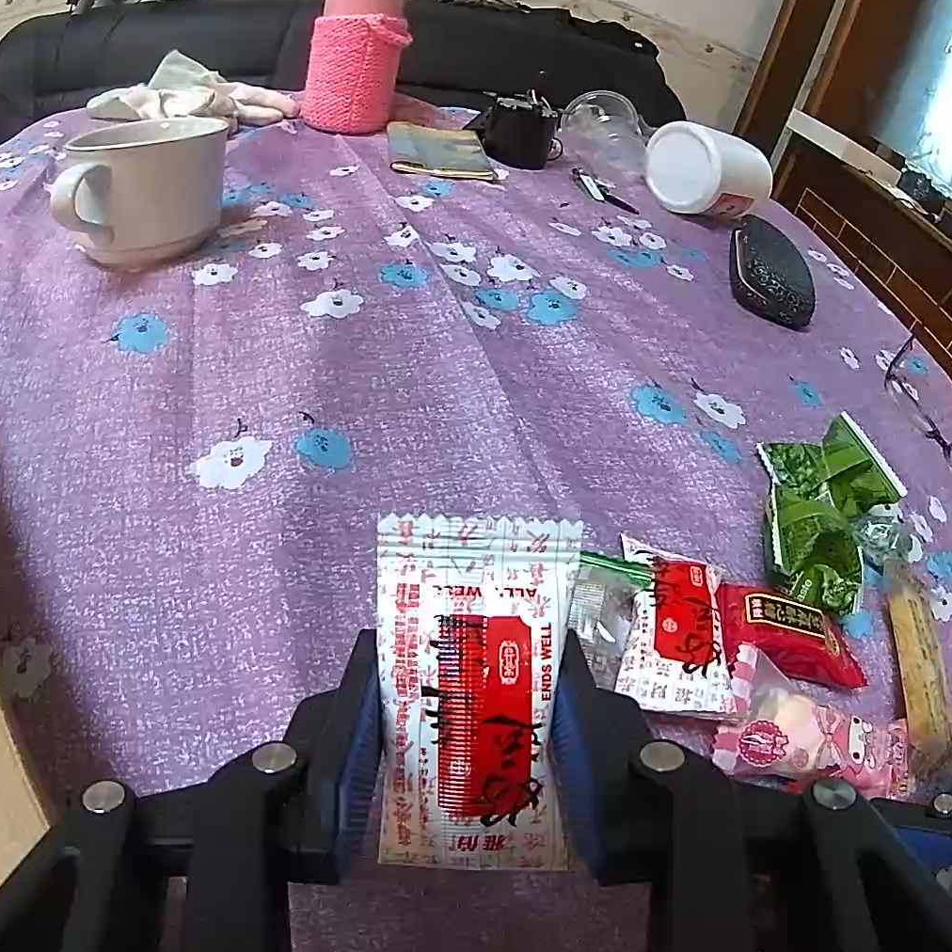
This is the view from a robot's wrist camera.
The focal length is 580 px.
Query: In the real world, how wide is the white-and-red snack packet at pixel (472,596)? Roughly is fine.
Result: Probably around 0.03 meters.
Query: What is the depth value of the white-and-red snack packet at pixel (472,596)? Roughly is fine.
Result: Maybe 0.10 meters.
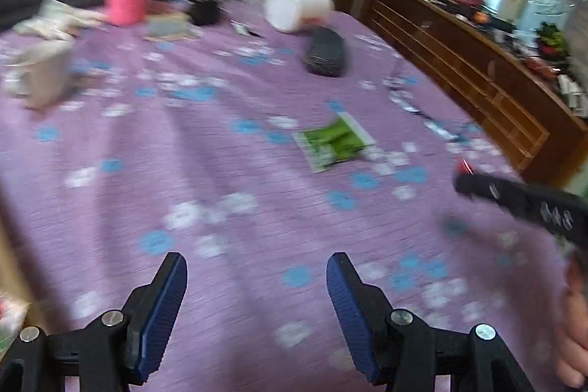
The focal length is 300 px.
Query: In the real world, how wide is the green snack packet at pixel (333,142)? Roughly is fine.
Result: Probably around 0.04 meters.
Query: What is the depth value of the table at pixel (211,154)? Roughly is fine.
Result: Maybe 0.28 meters.
